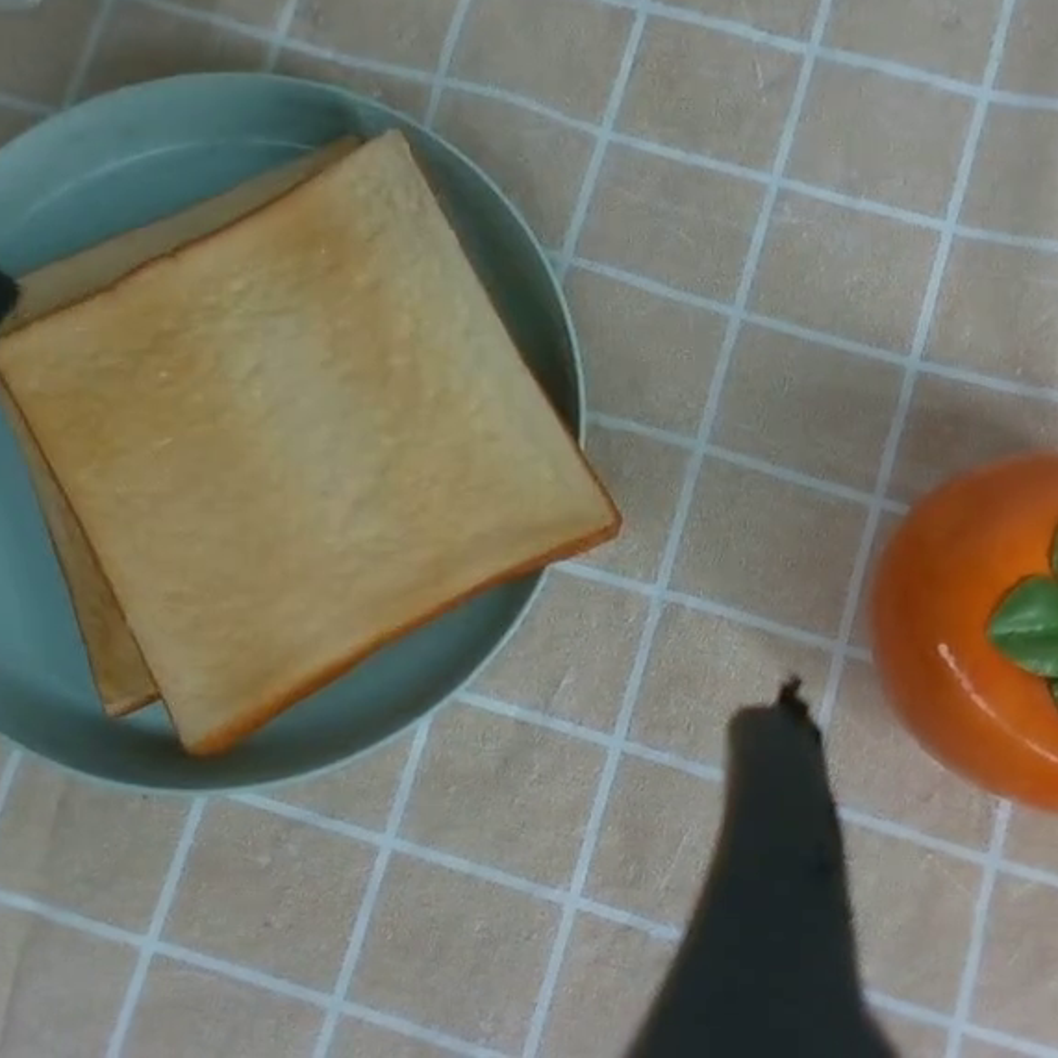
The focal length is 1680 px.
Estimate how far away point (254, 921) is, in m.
0.411
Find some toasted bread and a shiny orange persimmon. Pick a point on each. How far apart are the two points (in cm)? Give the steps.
Toasted bread: pixel (317, 462), depth ≈ 40.1 cm
Shiny orange persimmon: pixel (968, 551), depth ≈ 37.2 cm
Difference in the image plane ≈ 14.9 cm
Depth difference = 40.1 − 37.2 = 2.9 cm
Total distance = √(difference in the image plane² + depth difference²) = √(14.9² + 2.9²) = 15.2 cm
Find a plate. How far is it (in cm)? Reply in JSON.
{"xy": [169, 138], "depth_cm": 44.7}
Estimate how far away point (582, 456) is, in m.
0.401
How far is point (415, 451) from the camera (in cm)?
40.0
